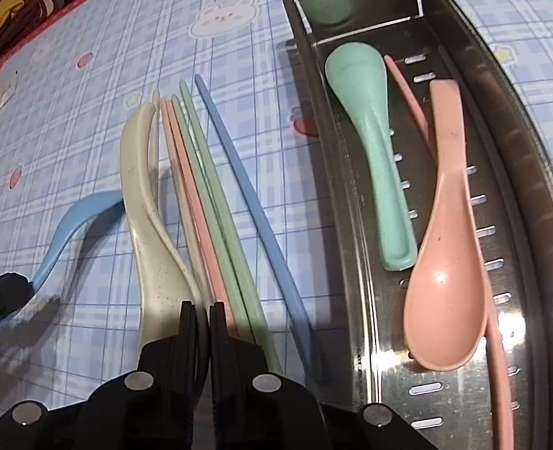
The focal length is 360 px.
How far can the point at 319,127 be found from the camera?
15.6cm

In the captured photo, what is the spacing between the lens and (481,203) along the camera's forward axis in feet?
0.517

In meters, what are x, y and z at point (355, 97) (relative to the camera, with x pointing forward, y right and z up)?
(0.185, 0.045, 0.068)

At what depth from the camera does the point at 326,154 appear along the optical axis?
0.150 metres

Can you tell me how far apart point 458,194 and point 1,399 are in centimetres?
35.8

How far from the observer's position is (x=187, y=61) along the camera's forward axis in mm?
270

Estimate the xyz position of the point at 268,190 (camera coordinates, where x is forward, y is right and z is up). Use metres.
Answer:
(0.202, -0.004, 0.019)

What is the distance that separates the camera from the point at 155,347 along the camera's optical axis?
9.1 centimetres

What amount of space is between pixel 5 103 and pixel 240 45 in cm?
41.7

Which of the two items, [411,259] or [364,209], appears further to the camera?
[364,209]

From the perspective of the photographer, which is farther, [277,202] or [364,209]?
[277,202]

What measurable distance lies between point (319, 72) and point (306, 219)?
75 mm

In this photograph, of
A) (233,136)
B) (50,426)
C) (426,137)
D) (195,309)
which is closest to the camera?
(50,426)

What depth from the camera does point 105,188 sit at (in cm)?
25.1

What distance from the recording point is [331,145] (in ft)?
0.496

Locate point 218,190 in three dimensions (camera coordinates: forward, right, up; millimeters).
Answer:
(209, -34, 20)

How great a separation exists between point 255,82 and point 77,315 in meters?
0.204

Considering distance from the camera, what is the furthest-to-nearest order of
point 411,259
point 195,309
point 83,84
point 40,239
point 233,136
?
point 83,84 > point 40,239 > point 233,136 > point 411,259 > point 195,309

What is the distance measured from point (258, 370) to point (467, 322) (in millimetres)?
91

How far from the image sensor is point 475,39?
0.143 meters

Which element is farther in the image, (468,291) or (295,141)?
(295,141)

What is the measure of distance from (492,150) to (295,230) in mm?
115

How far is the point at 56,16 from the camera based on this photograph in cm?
47.2
